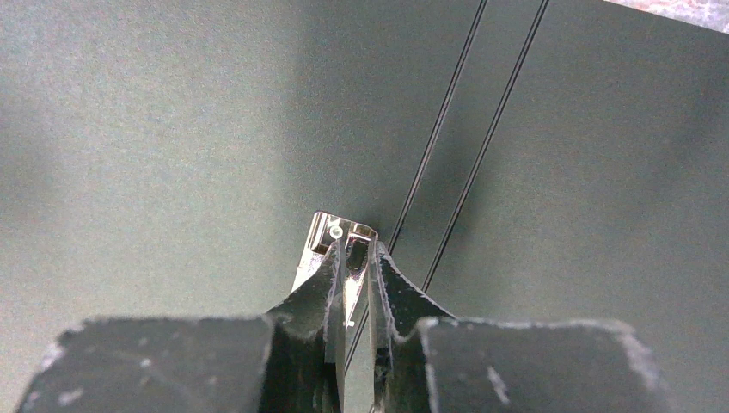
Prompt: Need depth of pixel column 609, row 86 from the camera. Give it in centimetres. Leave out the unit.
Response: 13.2

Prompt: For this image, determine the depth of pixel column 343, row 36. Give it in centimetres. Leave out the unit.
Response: 13.7

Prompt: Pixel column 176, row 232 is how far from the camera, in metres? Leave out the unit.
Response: 0.166

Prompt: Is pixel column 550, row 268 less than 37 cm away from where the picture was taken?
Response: yes

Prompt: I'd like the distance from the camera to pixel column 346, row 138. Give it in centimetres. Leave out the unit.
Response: 14.7

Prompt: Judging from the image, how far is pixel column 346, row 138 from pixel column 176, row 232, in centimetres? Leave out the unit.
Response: 8.8

